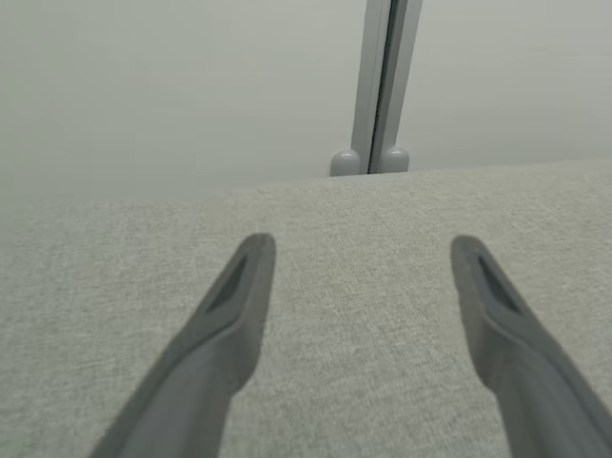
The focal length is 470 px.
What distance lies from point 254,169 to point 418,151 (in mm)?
220

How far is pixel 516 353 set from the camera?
70 mm

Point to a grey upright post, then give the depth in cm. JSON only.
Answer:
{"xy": [388, 31], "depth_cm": 53.7}

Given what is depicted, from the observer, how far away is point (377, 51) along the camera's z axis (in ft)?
1.732

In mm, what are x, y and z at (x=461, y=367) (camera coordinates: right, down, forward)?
(56, 50, 162)

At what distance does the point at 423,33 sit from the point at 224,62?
0.229 m

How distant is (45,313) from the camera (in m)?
0.191

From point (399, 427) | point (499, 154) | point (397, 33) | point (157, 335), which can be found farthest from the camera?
point (499, 154)

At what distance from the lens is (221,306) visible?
8.5cm

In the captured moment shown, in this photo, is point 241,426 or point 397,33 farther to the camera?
point 397,33

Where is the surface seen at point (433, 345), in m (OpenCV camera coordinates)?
(0.048, 0.044, 0.172)

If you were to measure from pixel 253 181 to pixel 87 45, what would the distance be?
0.717ft

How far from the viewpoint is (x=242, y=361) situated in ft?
0.274

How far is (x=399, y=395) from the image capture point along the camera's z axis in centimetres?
15.4

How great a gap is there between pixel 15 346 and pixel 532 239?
23.0 centimetres

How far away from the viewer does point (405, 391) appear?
15.5 cm

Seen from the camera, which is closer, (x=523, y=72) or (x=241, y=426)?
(x=241, y=426)

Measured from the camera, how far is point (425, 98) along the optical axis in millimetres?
575
